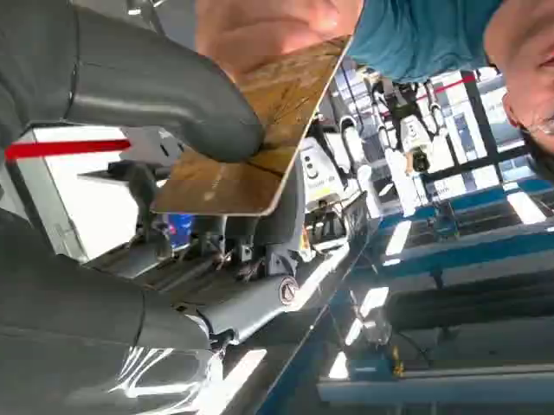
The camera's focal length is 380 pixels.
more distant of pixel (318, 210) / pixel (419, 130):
pixel (419, 130)
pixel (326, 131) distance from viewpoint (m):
2.18
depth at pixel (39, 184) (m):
2.96
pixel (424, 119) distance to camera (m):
3.91
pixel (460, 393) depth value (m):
2.06
